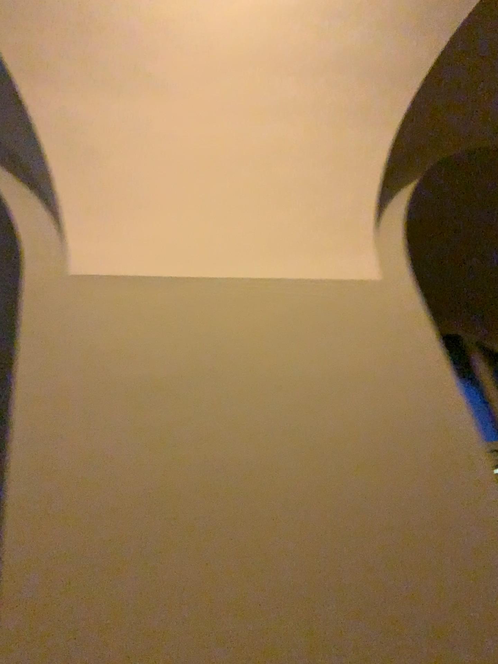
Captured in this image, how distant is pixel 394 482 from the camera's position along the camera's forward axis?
1830 millimetres

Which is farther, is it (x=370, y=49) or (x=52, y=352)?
(x=370, y=49)

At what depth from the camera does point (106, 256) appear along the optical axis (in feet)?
6.89

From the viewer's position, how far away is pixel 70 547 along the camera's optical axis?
1.48 metres

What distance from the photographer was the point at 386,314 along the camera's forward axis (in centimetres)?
228

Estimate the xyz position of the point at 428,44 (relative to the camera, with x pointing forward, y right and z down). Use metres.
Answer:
(2.62, 0.85, -1.33)

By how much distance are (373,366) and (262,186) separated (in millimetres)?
923

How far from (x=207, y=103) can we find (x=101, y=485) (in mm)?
1636

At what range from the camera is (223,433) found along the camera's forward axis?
1.79 m

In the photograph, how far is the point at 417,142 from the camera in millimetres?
3031

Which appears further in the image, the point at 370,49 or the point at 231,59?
the point at 370,49

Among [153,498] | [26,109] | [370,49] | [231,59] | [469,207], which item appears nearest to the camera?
[153,498]

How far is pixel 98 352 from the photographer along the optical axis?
1851 millimetres

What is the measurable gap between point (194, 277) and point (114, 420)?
682mm

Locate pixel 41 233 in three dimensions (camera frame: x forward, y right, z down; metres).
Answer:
(2.09, -0.78, -0.35)

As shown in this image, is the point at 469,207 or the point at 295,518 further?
the point at 469,207

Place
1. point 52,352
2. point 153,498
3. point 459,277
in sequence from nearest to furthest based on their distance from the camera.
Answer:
point 153,498 → point 52,352 → point 459,277

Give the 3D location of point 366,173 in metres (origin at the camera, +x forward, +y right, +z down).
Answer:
(2.59, 0.55, -0.71)

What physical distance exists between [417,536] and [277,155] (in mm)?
1648

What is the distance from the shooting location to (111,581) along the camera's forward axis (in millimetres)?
1453

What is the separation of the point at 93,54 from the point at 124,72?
0.44ft

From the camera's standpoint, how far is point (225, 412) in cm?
183

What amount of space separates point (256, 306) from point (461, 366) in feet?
8.85
